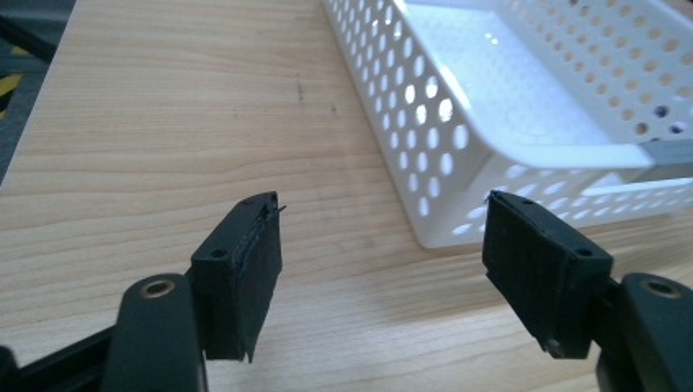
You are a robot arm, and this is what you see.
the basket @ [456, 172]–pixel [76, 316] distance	0.16 metres
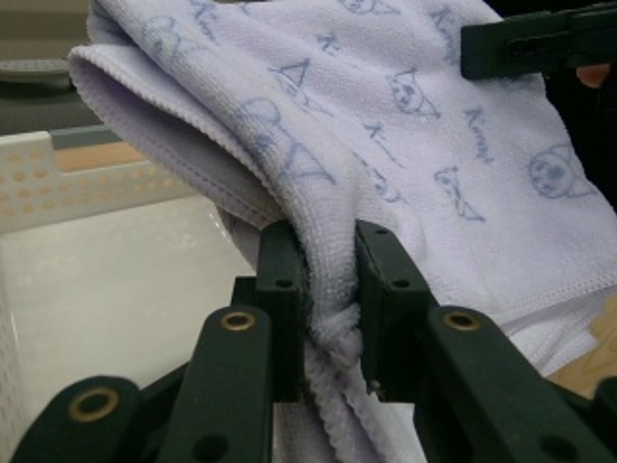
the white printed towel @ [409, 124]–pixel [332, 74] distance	0.04 metres
